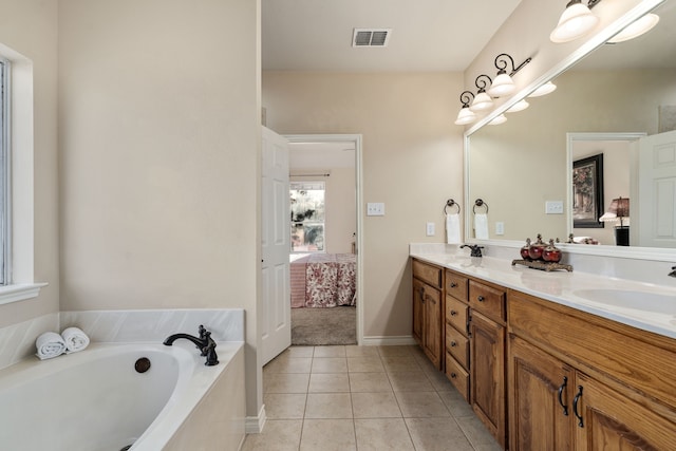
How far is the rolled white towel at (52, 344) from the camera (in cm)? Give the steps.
Opposite edges: (35, 345), (65, 346)
Real span ≈ 14.2 cm
Apparent span = √((65 − 35)² + (346 − 345)²) = 30 px
Focal length ≈ 300 px
Depth = focal length × real span / apparent span = 300 × 14.2 / 30 = 142.0 cm
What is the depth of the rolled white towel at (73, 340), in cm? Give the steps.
Opposite edges: (71, 326), (79, 351)
Real span ≈ 12.7 cm
Apparent span = √((79 − 71)² + (351 − 326)²) = 26 px
Depth = focal length × real span / apparent span = 300 × 12.7 / 26 = 146.5 cm
